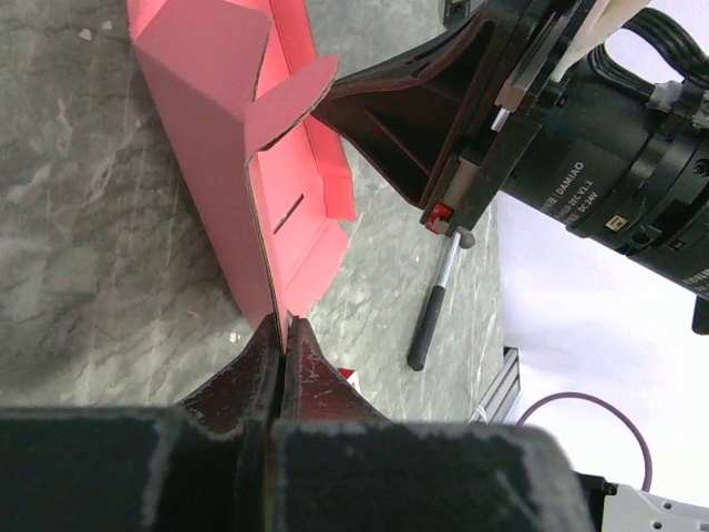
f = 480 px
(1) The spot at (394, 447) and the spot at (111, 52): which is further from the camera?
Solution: spot at (111, 52)
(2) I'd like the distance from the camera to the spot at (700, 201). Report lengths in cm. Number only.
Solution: 16.7
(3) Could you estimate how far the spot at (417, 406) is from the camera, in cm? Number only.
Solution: 43.4
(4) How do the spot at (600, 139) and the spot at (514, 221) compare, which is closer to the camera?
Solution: spot at (600, 139)
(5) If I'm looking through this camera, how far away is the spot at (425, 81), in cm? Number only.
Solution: 18.7
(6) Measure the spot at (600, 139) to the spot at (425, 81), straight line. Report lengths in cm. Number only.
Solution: 6.5
